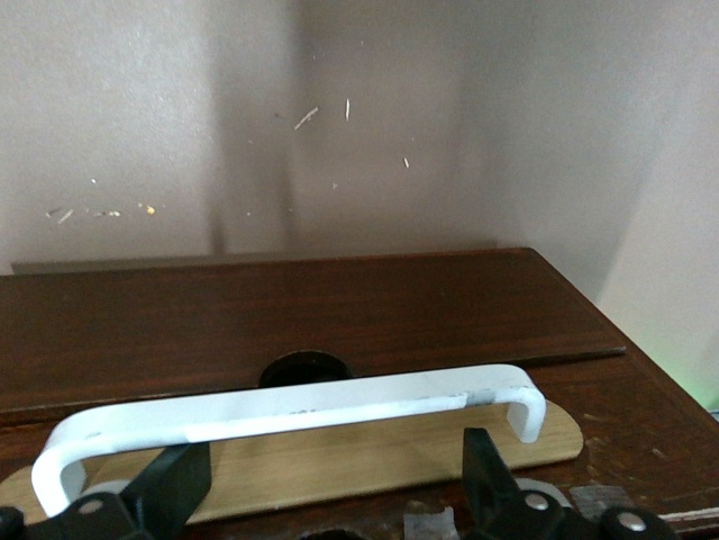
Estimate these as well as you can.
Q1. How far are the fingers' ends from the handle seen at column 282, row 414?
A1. 0.040 meters

